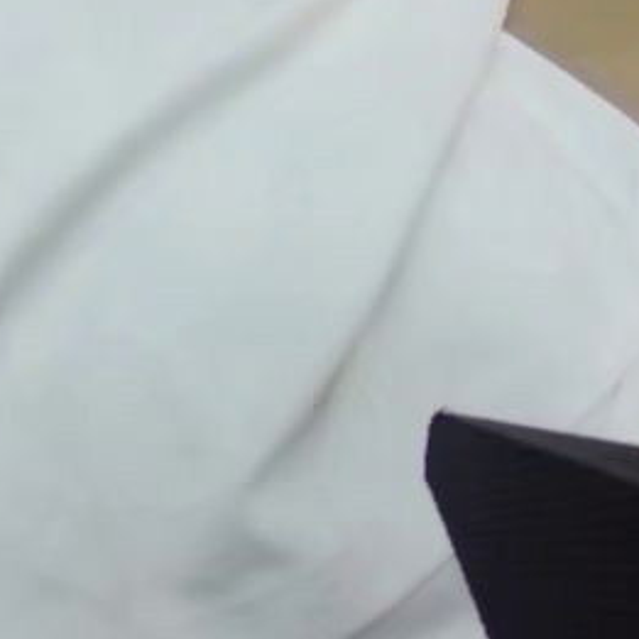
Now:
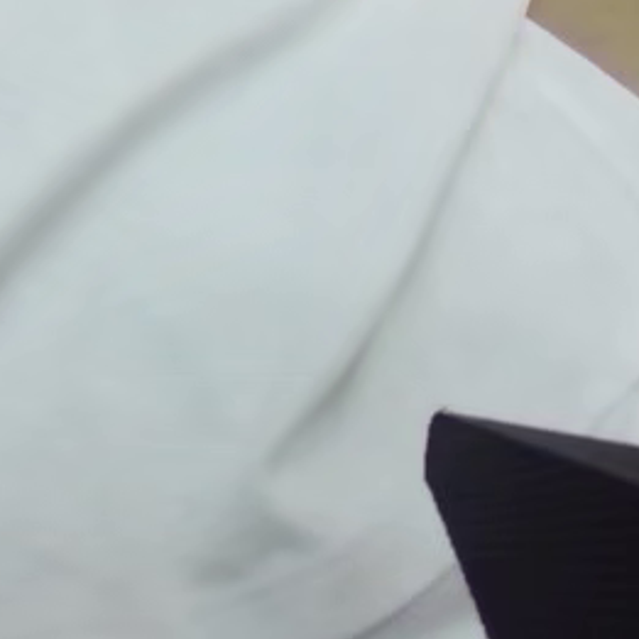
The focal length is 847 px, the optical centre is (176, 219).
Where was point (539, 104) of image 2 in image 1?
[515, 118]
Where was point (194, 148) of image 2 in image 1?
[175, 179]
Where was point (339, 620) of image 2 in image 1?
[321, 630]
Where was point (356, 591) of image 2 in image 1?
[337, 602]
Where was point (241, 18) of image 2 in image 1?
[218, 46]
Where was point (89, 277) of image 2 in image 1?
[77, 309]
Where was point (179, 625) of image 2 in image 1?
[170, 638]
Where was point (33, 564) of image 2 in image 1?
[31, 584]
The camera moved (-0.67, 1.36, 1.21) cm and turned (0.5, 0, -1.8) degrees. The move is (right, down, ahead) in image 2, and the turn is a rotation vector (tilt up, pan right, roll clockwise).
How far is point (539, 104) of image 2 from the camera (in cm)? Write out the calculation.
Same point in image 1: (515, 118)
Lens distortion: too large to triangulate
Depth: about 36.0 cm
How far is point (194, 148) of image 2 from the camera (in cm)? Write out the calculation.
Same point in image 1: (175, 179)
Lens distortion: small
Corrected for the turn = (175, 179) rotated by (-0.5, 0, 1.8) degrees = (176, 186)
Shift in y = 186 - 148 = 38 px
Pixels from centre = 186 - 219 = -33 px
Depth = (focal length * move down - pixels from centre * move ahead) / shift = (847 * 1.36 - (-33) * 1.21) / 38 = (1151.92 - (-39.93)) / 38 = 1191.85 / 38 = 31.4 cm
